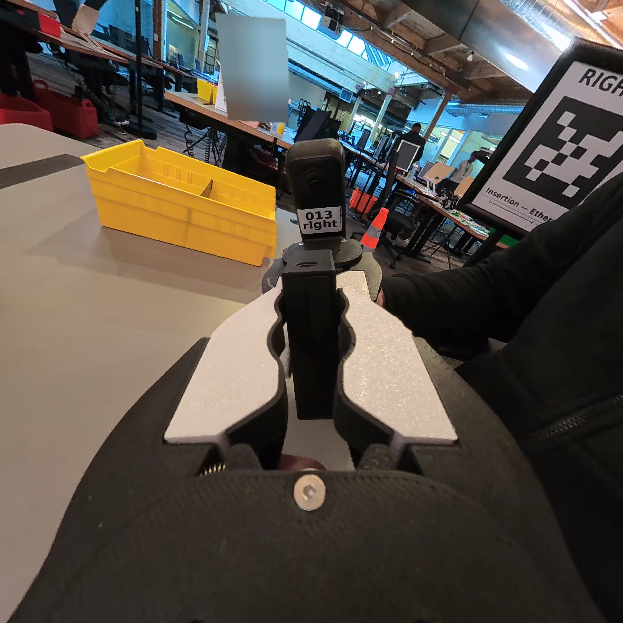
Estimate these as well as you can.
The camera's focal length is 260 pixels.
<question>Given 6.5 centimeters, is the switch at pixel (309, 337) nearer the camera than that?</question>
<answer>no</answer>
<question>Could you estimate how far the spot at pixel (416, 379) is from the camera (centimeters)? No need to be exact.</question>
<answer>8 centimeters</answer>
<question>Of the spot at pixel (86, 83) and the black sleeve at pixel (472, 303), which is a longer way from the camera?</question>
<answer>the spot at pixel (86, 83)</answer>
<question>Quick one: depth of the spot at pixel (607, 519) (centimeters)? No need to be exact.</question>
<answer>18 centimeters</answer>
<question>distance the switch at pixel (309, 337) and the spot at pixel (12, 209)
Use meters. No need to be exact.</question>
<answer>0.54 meters</answer>
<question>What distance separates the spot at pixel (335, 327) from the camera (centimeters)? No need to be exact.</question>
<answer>12 centimeters</answer>
